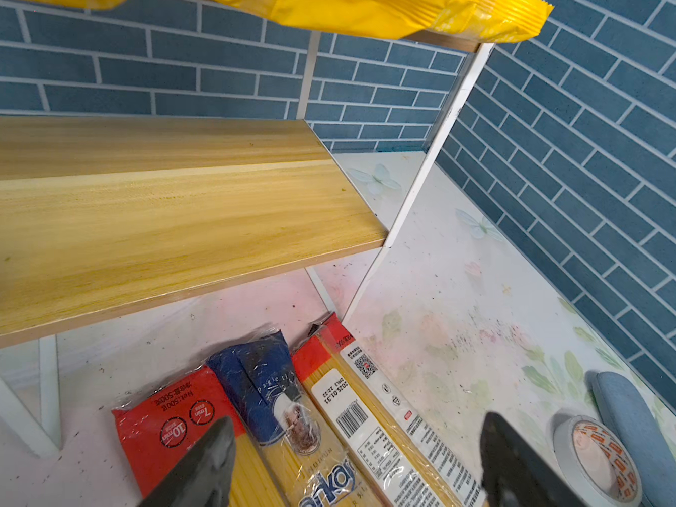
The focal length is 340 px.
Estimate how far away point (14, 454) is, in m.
0.262
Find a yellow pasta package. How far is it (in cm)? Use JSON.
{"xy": [420, 474], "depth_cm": 31.9}
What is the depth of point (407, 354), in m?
0.436
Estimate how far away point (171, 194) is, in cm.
27.2
